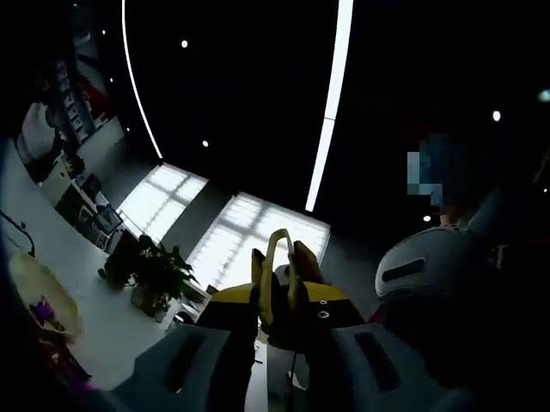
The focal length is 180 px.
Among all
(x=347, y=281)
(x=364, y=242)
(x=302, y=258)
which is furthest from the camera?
(x=364, y=242)

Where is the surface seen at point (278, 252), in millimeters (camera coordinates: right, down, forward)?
(-31, 689, 2479)

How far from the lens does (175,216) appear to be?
8.985 ft

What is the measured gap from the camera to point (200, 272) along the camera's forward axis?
2.21 metres

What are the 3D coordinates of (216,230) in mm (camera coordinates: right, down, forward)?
(-988, 410, 2642)

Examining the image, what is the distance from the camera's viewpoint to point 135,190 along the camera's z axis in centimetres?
303.0

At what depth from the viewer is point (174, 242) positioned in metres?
2.39

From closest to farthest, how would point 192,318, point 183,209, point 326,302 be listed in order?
1. point 326,302
2. point 192,318
3. point 183,209

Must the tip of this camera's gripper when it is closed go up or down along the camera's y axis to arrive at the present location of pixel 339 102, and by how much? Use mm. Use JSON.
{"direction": "up", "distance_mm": 915}

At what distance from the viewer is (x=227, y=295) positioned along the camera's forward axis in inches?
3.74

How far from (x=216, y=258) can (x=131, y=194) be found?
8.627 ft

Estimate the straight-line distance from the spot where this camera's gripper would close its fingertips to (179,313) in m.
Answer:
0.90

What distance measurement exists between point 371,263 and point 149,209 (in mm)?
3985

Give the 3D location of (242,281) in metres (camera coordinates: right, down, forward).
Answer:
(-0.498, 1.039, 2.207)

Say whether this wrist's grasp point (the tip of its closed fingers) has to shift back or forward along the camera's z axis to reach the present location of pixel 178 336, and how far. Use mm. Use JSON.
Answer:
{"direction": "back", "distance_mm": 75}

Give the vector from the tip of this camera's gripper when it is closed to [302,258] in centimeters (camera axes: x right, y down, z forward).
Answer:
(2.2, -0.1, 3.4)

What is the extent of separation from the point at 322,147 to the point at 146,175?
3.84 meters

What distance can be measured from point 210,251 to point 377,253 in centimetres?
254.3

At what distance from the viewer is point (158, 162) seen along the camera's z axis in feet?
11.61

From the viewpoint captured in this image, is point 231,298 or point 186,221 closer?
point 231,298

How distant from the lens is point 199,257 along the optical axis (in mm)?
2352

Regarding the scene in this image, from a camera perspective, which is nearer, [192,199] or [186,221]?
[186,221]

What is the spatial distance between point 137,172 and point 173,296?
4.12m

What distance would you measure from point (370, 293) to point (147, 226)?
12.406ft

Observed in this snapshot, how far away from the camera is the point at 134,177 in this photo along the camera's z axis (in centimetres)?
323.8

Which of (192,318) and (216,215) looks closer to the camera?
(192,318)

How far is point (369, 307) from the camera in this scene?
1951 millimetres
